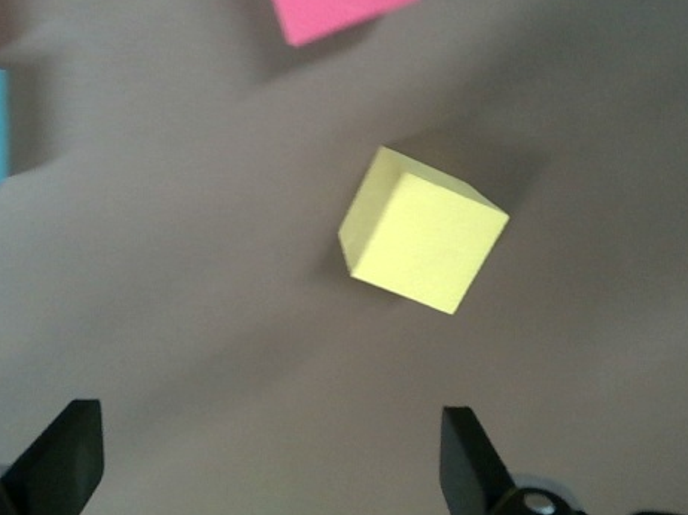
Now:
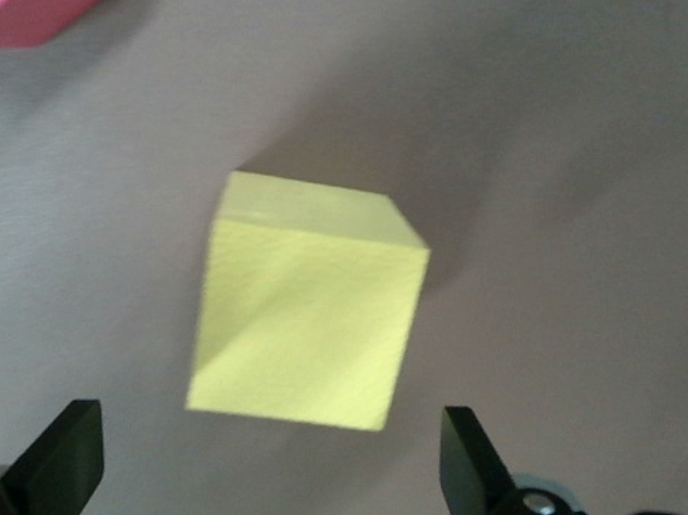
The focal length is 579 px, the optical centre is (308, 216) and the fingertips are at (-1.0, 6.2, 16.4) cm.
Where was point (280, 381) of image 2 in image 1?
[406, 273]
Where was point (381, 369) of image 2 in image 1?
[463, 278]
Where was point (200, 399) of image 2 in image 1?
[359, 273]
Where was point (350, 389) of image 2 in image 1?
[442, 286]
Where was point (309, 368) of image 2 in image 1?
[423, 269]
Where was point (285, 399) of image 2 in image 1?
[405, 284]
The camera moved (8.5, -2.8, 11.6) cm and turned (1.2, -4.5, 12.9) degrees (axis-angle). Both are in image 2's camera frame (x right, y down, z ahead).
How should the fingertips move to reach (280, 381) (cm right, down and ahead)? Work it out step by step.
Match in image 1: (406, 273)
Lens distortion: small
Corrected for the turn = (406, 273) rotated by (-1.2, 4.5, -12.9) degrees = (465, 257)
Shift in x = 465 − 280 = 185 px
Pixels from centre = 465 − 308 = 157 px
Depth = (focal length × move right − pixels from centre × move ahead) / shift = (579 × 8.5 − 157 × 11.6) / 185 = (4921.5 − 1821.2) / 185 = 3100.3 / 185 = 16.8 cm
Right of the camera = (x − centre x) × depth / focal length = (280 − 308) × 16.8 / 579 = -0.8 cm
Down from the camera = (y − centre y) × depth / focal length = (381 − 216) × 16.8 / 579 = 4.8 cm
From the fingertips = (right, down, depth) − fingertips = (-0.8, 4.8, 16.8) − (-1.0, 6.2, 16.4) = (0.2, -1.4, 0.4) cm
Between the fingers? maybe
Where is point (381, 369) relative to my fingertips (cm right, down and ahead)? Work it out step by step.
Match in image 1: (463, 278)
Lens distortion: small
Corrected for the turn = (463, 278) rotated by (-1.2, 4.5, -12.9) degrees = (525, 250)
Shift in x = 525 − 381 = 144 px
Pixels from centre = 525 − 308 = 217 px
Depth = (focal length × move right − pixels from centre × move ahead) / shift = (579 × 8.5 − 217 × 11.6) / 144 = (4921.5 − 2517.2) / 144 = 2404.3 / 144 = 16.7 cm
Right of the camera = (x − centre x) × depth / focal length = (381 − 308) × 16.7 / 579 = 2.1 cm
Down from the camera = (y − centre y) × depth / focal length = (369 − 216) × 16.7 / 579 = 4.4 cm
From the fingertips = (right, down, depth) − fingertips = (2.1, 4.4, 16.7) − (-1.0, 6.2, 16.4) = (3.1, -1.8, 0.3) cm
Between the fingers? maybe
